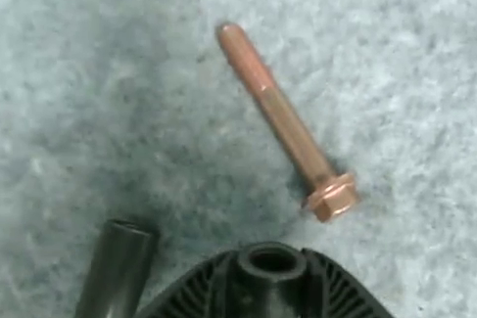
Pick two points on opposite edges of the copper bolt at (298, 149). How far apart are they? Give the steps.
True size ~ 7.0 cm
Edges: (220, 45), (344, 210)
Apparent size = sqrt((344 - 220)**2 + (210 - 45)**2) = 206 px
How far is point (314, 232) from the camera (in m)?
0.144
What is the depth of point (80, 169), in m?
0.151
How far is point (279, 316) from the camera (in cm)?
10.9
